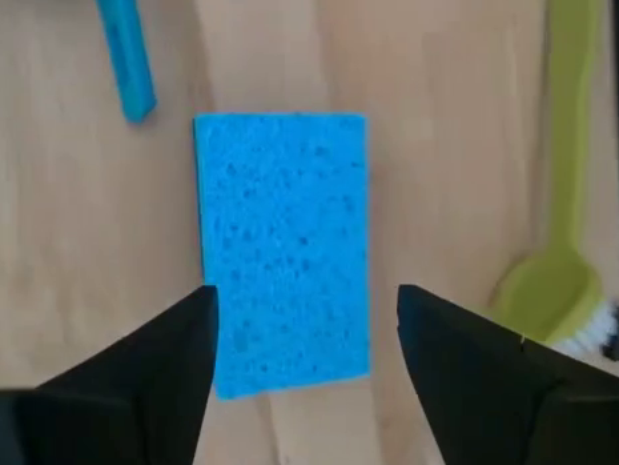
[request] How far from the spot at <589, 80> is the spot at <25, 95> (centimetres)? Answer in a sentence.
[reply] That's roughly 23.1 cm.
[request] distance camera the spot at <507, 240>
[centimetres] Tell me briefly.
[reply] 21.1 cm.
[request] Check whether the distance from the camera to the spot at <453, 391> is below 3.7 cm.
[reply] no
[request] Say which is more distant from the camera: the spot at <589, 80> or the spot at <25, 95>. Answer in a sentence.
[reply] The spot at <589, 80> is more distant.
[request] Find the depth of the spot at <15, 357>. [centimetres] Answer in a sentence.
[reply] I'd estimate 14.6 cm.
